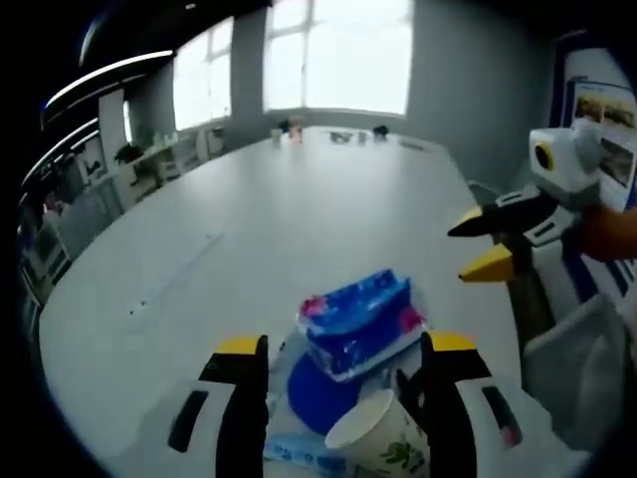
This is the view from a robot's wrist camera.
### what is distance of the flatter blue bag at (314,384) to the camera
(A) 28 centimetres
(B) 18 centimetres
B

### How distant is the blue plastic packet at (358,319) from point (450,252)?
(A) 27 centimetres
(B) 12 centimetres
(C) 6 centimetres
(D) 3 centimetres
A

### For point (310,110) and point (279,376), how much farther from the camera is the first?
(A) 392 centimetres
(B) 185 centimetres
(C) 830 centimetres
B

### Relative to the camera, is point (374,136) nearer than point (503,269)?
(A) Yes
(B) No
B

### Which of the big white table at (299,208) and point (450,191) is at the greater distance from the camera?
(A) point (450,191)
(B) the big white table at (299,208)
A

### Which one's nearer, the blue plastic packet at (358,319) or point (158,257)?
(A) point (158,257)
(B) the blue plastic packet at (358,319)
B

